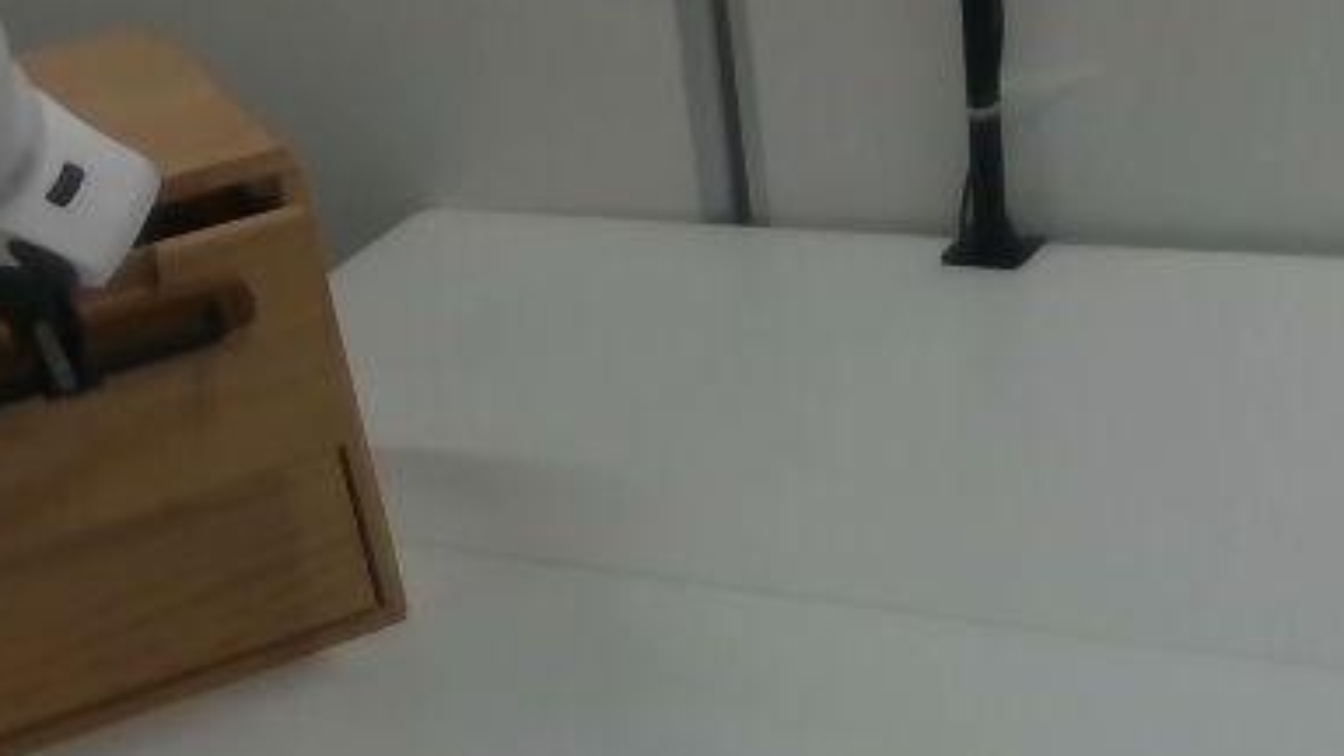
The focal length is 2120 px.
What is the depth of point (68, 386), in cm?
107.4
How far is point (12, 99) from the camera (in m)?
0.94
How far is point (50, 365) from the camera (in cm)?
107.1
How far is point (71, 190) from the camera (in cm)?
97.1
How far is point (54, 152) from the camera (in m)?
0.97
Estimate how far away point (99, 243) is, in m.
0.97
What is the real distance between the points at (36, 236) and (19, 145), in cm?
4.0
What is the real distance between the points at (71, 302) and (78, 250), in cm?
12.7
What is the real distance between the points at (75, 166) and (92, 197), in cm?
1.7
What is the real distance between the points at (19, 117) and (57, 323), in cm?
13.9
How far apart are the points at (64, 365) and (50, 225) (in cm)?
12.0
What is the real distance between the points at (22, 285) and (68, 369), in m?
0.06
